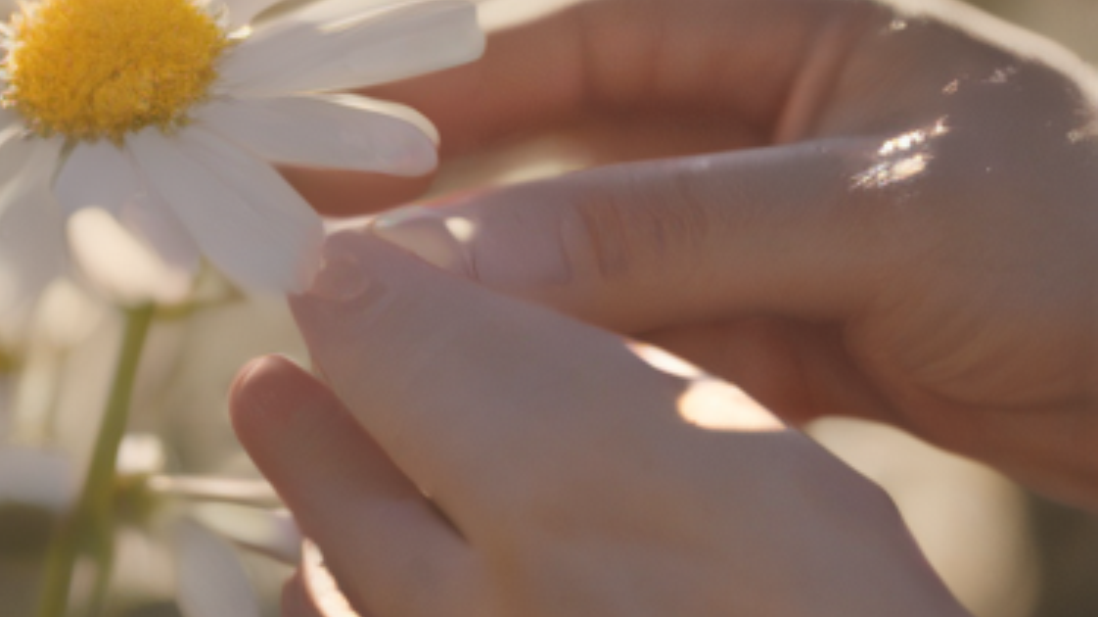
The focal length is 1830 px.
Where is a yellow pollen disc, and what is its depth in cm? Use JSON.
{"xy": [110, 54], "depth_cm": 19.3}
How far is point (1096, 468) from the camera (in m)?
0.26
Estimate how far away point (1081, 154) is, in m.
0.23
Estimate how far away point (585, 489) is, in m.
0.17
